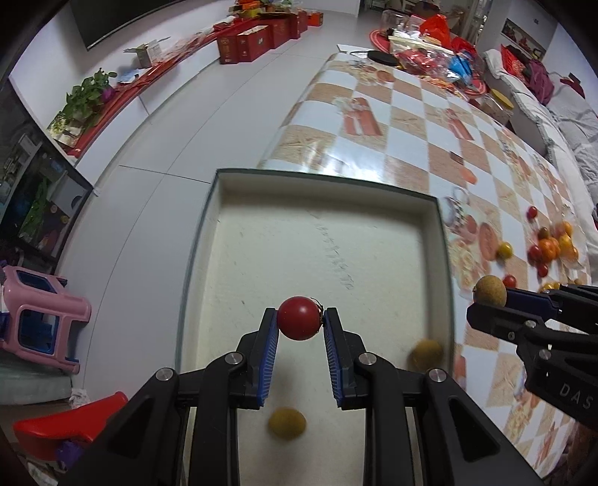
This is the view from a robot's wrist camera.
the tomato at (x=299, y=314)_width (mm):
22
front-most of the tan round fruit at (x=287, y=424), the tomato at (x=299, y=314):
tomato
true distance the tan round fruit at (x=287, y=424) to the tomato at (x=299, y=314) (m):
0.096
